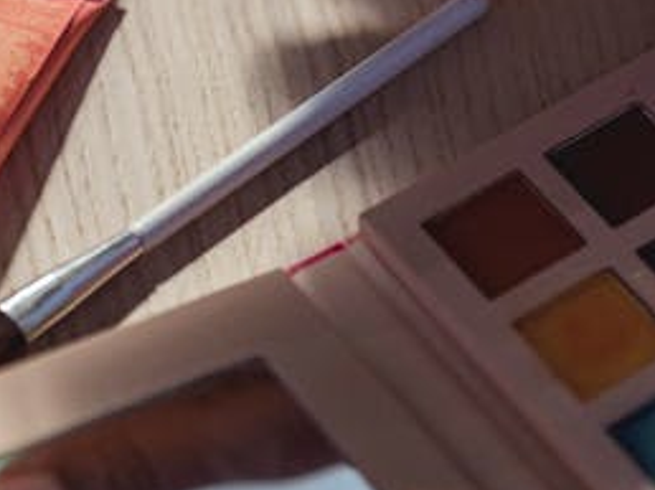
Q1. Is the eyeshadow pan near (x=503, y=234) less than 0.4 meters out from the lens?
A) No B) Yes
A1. A

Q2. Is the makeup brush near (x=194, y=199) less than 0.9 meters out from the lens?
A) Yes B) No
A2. A

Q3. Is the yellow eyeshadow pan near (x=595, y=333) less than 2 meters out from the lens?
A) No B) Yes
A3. B

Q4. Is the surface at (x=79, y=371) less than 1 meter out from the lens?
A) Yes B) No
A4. A

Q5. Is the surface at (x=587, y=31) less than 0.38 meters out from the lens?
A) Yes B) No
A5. B

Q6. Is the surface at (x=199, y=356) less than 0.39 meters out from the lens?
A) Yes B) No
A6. B

